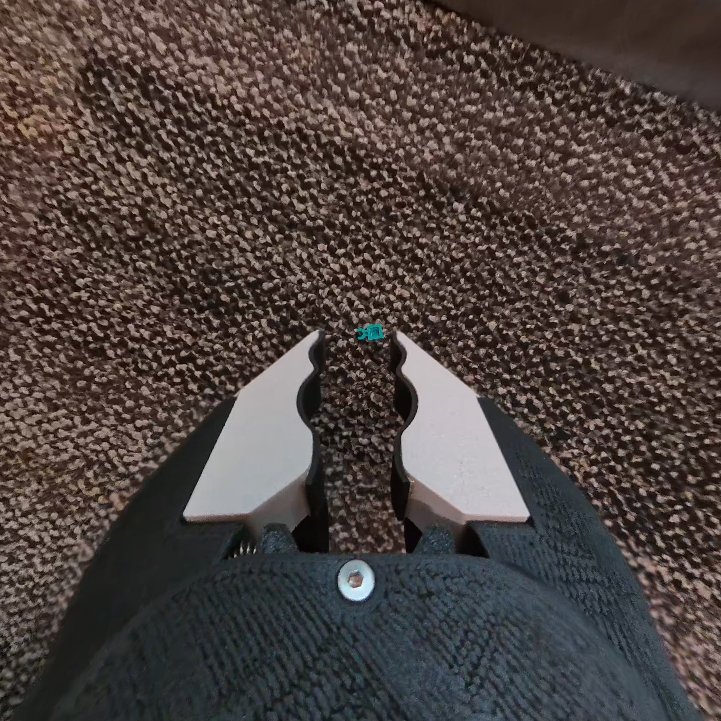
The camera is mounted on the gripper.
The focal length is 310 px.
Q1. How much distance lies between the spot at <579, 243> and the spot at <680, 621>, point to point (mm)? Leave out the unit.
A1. 217

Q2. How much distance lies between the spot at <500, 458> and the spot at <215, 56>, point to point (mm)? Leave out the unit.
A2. 245

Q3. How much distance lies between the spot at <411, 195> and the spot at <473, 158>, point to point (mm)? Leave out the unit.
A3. 38

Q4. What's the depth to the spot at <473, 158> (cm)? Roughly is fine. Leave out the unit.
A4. 17

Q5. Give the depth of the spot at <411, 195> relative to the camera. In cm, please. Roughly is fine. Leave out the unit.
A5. 17

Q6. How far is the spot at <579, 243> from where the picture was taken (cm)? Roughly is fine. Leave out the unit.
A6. 17

